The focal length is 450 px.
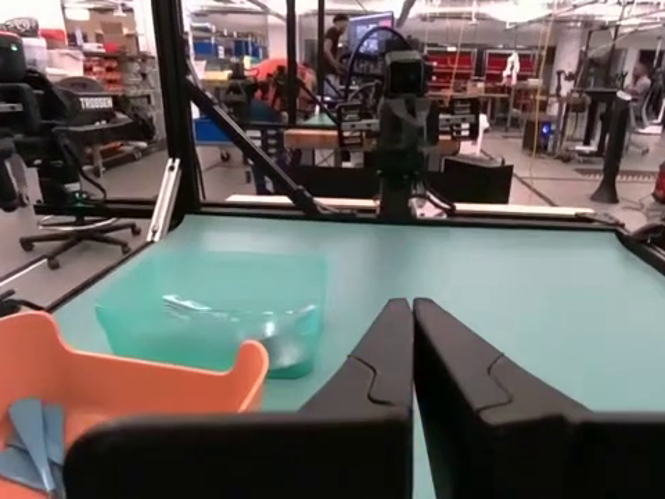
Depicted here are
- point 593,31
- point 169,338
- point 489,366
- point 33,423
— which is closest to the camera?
point 489,366

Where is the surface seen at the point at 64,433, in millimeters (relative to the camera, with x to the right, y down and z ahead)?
(-180, 124, 312)

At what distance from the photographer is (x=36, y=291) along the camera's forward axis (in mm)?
2312

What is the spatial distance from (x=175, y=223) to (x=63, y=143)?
0.229 metres

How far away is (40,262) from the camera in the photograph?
264.6 cm

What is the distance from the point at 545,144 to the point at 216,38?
10.882 ft

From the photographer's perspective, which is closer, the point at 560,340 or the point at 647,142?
the point at 560,340

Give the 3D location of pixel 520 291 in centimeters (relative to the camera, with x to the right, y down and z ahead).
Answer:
(22.2, 5.0, 52.1)

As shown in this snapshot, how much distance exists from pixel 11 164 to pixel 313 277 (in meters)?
0.534

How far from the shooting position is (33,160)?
2.528 feet

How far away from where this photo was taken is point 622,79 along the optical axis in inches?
161.01

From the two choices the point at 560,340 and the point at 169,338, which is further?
the point at 560,340

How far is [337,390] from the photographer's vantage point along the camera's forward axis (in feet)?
0.210

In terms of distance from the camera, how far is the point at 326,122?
2.402 metres

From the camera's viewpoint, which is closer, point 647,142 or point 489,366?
point 489,366

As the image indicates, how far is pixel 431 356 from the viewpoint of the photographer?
0.262 feet

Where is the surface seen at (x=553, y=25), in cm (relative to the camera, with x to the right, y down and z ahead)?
(211.3, -213.6, 417.0)

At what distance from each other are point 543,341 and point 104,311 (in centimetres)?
38.9

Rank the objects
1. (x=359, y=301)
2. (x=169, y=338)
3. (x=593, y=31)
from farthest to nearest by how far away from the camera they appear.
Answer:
(x=593, y=31) → (x=359, y=301) → (x=169, y=338)

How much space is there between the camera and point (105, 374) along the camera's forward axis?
1.053ft

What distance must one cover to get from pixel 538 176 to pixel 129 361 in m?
4.688

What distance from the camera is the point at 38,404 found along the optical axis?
32.4 cm

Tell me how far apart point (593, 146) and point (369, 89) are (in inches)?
181.55
